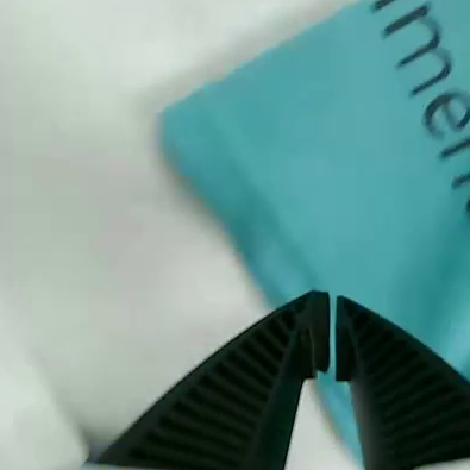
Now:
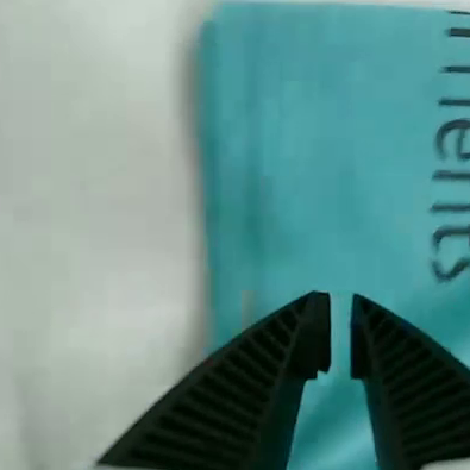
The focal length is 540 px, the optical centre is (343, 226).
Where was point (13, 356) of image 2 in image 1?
[13, 339]
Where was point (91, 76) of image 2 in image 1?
out of view
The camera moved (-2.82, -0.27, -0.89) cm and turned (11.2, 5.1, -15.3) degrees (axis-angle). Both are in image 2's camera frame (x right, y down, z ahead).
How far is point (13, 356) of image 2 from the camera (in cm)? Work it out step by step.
Match in image 1: (13, 339)
Lens distortion: small
Corrected for the turn = (13, 339) rotated by (-11.2, -5.1, 15.3) degrees = (-110, 354)
Parallax in x = -110 − 13 = -123 px
Pixels from centre = -110 − 343 = -453 px
Depth = (focal length × move right − pixels from centre × move ahead) / parallax = (540 × (-2.82) − (-453) × (-0.89)) / (-123) = (-1522.8 − 403.17) / (-123) = -1925.97 / (-123) = 15.7 cm
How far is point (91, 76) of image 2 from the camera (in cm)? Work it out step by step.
Match in image 1: out of view, so can't triangulate
Estimated depth ≈ 13.9 cm
